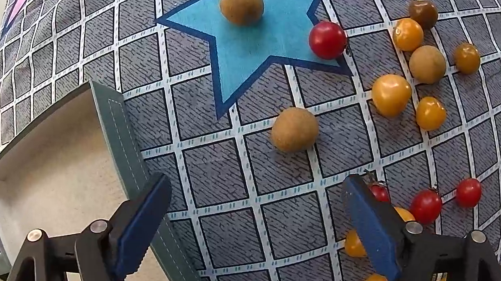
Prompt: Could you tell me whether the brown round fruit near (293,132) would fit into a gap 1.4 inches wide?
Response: yes

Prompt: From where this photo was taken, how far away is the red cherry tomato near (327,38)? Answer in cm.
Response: Around 13.5 centimetres.

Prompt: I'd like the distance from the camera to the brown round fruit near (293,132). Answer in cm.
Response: 12.7 centimetres.

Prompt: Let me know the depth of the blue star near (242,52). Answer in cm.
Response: Somewhere near 15.7 centimetres.

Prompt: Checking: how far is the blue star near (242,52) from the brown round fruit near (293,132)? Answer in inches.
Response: Around 2.5 inches, point to point.

